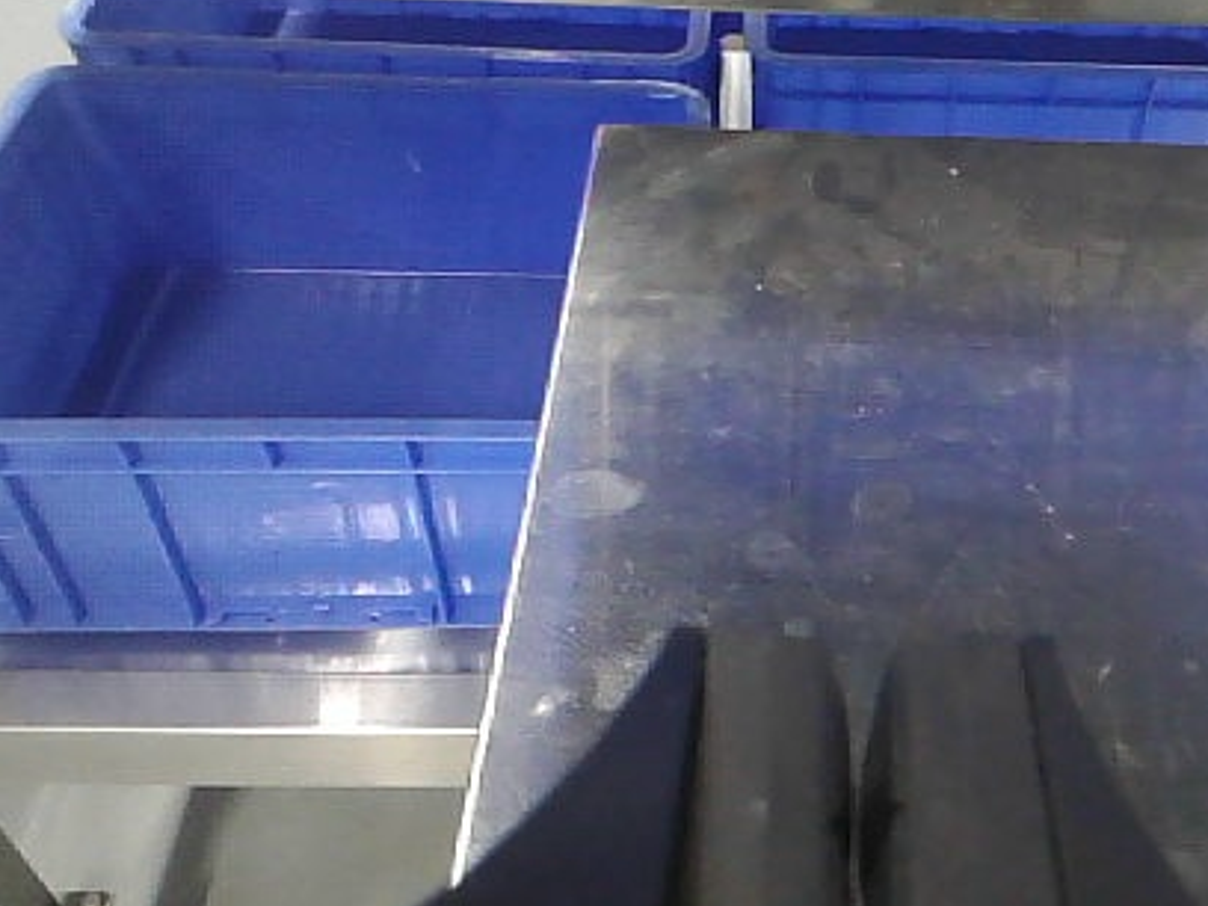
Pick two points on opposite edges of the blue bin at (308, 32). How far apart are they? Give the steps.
True span: about 41.1 cm
Opposite edges: (66, 20), (714, 54)
Apparent span = sqrt((714 - 66)^2 + (54 - 20)^2) = 649 px
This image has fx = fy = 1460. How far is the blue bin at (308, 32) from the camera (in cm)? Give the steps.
Depth = focal length * true span / apparent span = 1460 * 41.1 / 649 = 92.5 cm
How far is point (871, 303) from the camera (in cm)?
43.7
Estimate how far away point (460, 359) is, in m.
0.957
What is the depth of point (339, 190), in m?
0.969
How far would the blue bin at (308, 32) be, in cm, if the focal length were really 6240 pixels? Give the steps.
Depth = focal length * true span / apparent span = 6240 * 41.1 / 649 = 395.2 cm
